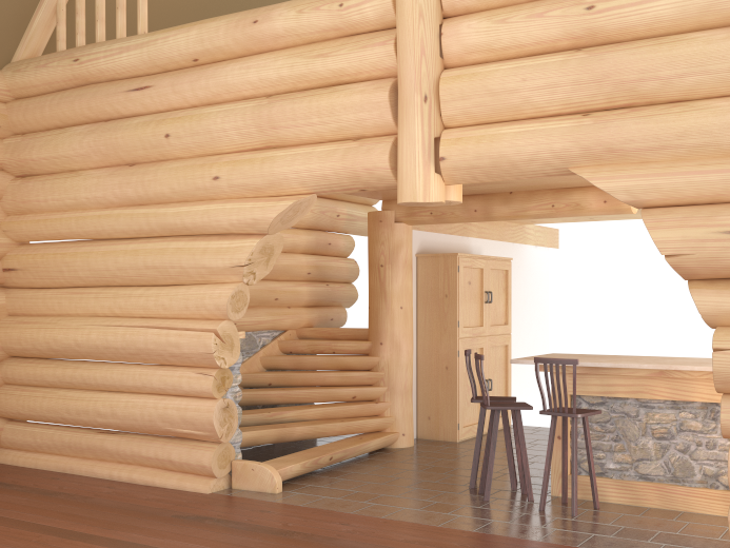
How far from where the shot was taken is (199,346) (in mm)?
8664

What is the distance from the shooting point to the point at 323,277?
495 inches

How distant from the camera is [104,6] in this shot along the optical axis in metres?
9.80

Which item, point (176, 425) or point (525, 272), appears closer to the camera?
point (176, 425)

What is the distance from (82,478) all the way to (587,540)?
5010mm

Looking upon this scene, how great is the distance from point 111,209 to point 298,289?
3.20m

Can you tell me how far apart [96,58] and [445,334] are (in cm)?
544

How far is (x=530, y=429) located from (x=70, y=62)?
7756 mm

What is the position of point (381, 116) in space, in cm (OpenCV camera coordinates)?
(13, -130, 783)

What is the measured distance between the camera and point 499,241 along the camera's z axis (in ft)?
48.4

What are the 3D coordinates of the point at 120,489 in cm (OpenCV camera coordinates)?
(-234, 206, 874)

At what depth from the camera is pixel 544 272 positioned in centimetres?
1645

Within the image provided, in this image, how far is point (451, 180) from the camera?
24.9ft

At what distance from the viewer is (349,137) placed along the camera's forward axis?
8.11 m

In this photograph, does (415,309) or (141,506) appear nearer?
(141,506)

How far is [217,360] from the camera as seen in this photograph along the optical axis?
8658 mm

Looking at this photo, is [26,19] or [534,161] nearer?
[534,161]

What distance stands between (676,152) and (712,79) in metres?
0.52

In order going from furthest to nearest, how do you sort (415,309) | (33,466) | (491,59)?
(415,309) → (33,466) → (491,59)

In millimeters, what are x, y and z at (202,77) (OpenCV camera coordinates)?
(-1536, -1857, 8833)

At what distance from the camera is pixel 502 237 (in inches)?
584

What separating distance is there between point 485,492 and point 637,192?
3.15 m

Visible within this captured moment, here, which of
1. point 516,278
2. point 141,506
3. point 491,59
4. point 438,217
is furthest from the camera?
point 516,278
